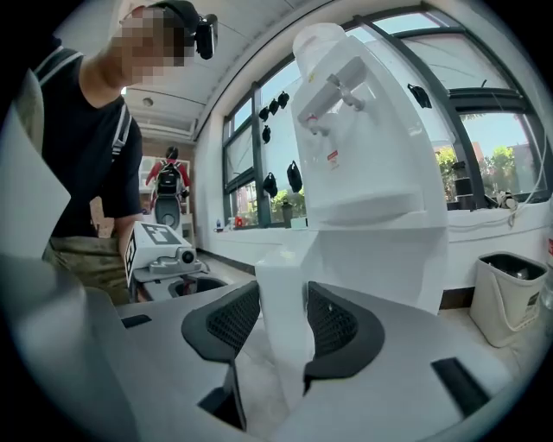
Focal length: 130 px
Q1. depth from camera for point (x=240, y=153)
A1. Looks like 170.6cm.

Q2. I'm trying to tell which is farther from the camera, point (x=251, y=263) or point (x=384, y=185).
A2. Point (x=251, y=263), by depth.

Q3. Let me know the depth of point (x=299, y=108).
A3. Maybe 32.2cm.

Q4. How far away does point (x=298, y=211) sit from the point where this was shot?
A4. I'd estimate 115.6cm.

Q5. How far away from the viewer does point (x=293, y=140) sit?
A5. Its depth is about 113.1cm.

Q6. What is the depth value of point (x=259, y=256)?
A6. Maybe 98.0cm.

